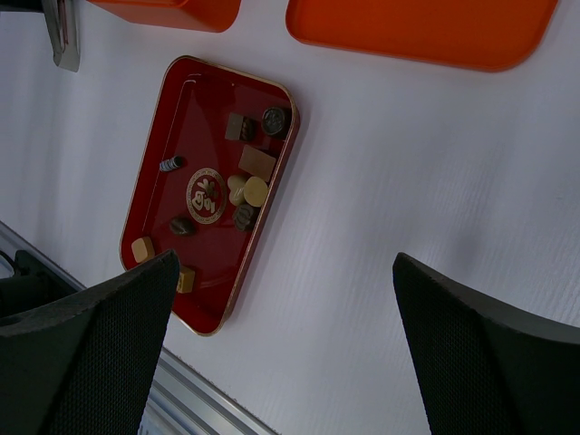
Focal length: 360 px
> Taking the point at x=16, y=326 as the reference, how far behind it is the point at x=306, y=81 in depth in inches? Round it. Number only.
9
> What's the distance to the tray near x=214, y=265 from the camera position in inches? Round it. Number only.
14
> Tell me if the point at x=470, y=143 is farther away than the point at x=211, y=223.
No
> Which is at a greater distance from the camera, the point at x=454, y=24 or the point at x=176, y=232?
point at x=176, y=232
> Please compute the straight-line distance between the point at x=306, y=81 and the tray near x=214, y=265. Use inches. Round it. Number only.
7
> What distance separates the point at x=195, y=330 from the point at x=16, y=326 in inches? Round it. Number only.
11
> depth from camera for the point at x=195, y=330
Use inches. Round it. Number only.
13
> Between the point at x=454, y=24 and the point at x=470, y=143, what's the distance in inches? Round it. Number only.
3
